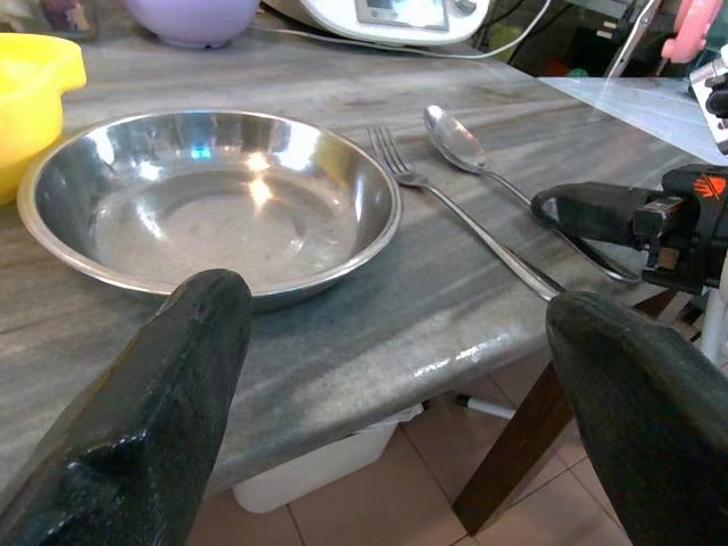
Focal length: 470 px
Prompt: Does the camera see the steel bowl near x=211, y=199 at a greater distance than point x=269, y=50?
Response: no

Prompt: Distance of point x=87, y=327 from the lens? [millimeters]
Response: It's roughly 173 mm from the lens.

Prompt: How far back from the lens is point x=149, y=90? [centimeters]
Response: Roughly 34.8 cm from the viewpoint.

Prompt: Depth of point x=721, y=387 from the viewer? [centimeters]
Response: Point x=721, y=387 sits about 6.2 cm away.

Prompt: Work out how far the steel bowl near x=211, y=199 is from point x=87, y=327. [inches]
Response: Just about 3.8 in.

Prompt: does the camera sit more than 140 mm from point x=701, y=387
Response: no

